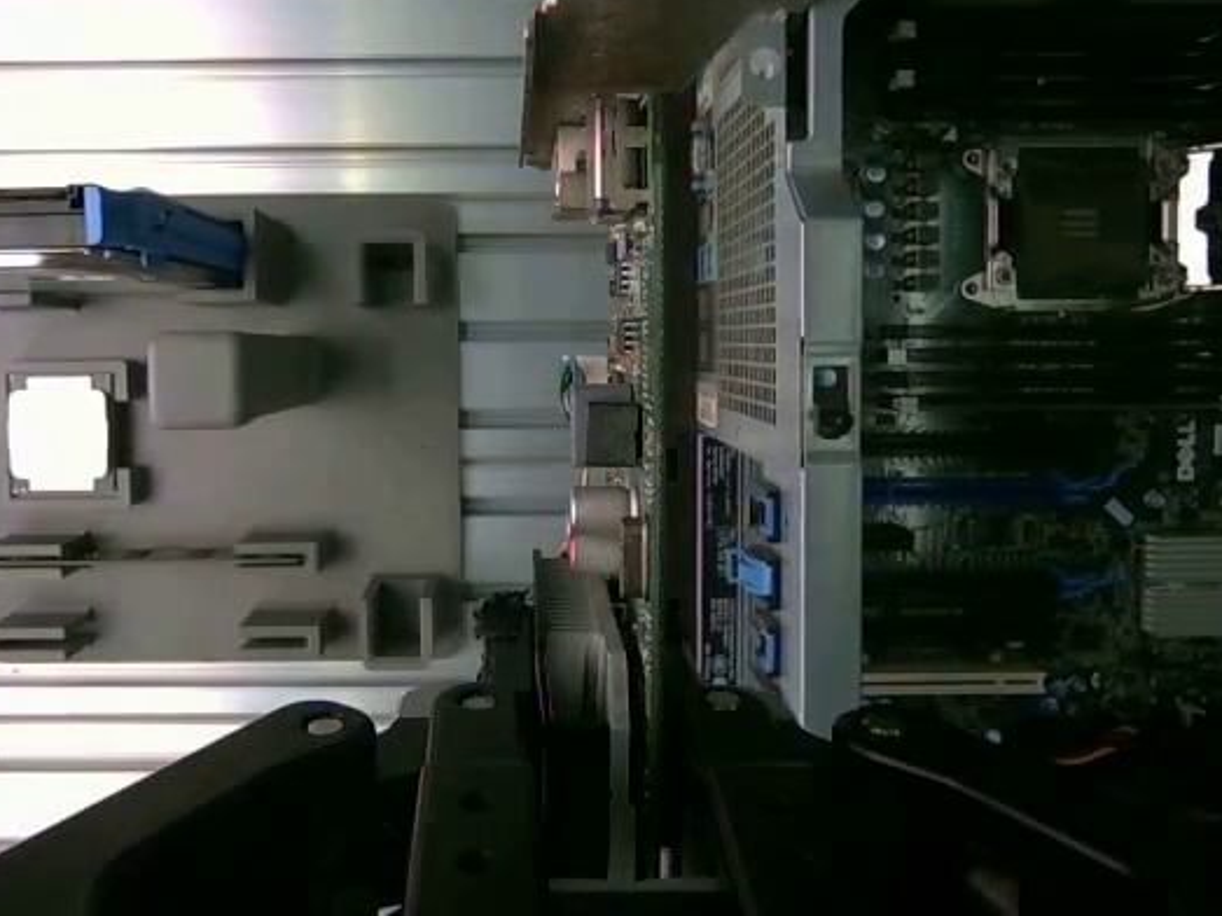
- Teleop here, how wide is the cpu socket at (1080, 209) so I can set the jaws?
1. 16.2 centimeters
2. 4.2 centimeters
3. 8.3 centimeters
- 3.
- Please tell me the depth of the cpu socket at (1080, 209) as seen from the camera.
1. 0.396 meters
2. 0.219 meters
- 1.
